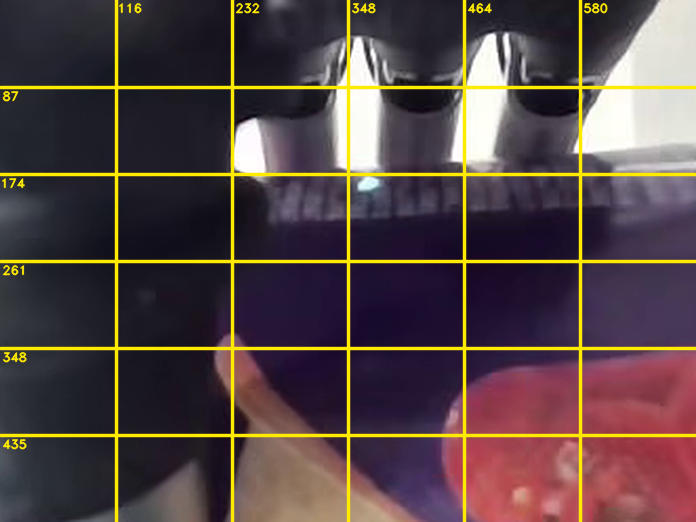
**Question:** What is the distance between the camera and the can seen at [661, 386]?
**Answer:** 3.1 in

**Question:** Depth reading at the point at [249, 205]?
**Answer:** 2.4 in

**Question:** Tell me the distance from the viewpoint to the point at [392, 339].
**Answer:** 3.1 in

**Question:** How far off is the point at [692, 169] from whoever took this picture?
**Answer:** 3.5 in

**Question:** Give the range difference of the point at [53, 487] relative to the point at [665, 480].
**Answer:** -0.9 in

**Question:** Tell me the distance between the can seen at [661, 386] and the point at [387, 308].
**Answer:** 1.4 in

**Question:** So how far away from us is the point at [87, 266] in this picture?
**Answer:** 1.9 in

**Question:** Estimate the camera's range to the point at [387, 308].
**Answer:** 3.1 in

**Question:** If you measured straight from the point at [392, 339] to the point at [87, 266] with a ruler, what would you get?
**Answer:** 1.6 in

